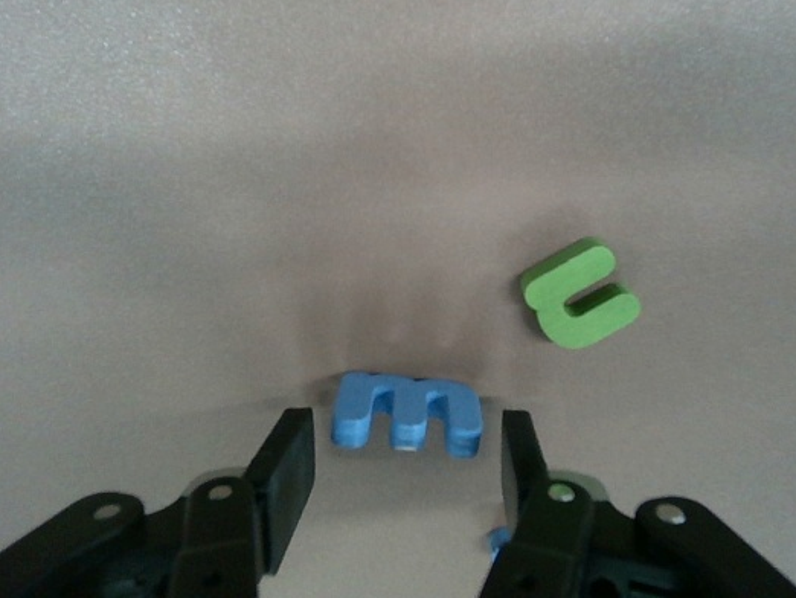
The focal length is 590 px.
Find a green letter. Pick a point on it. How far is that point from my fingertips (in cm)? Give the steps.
Where the fingertips would meet: pixel (405, 461), depth: about 16.4 cm
Green letter: pixel (578, 293), depth: about 15.2 cm
Ahead = object depth - fingertip depth = 15.2 - 16.4 = -1.2 cm
Right of the fingertips: about 4.5 cm
Down from the fingertips: about -4.8 cm
Straight-line distance = sqrt(ahead^2 + right^2 + down^2) = sqrt((-1.2)^2 + 4.5^2 + (-4.8)^2) = 6.7 cm
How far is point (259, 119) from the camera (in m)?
0.140
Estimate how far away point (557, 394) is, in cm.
16.2
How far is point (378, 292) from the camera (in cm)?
15.3
